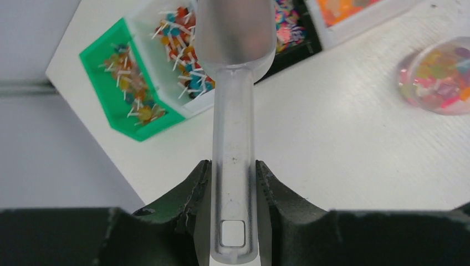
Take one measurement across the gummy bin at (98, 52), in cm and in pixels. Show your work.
True size: about 18.4 cm
Opposite edges: (97, 39), (154, 133)
Size in pixels = sqrt((154 - 97)^2 + (133 - 39)^2) = 110 px
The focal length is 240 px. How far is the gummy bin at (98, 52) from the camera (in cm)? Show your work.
Distance from the camera = focal length * true size / size in pixels = 240 * 18.4 / 110 = 40.1 cm
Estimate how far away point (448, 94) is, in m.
0.301
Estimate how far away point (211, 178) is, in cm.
12.1
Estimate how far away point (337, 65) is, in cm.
34.7
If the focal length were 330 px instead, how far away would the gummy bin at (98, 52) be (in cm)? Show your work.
Distance from the camera = focal length * true size / size in pixels = 330 * 18.4 / 110 = 55.2 cm
